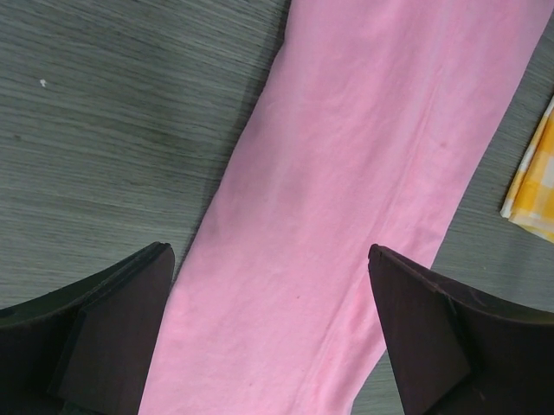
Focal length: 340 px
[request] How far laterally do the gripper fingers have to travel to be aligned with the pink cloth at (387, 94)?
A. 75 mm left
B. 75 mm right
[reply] B
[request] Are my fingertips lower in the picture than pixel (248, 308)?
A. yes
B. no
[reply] B
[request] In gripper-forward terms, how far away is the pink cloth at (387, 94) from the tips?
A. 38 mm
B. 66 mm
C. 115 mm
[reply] C
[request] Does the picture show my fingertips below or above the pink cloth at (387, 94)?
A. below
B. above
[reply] A
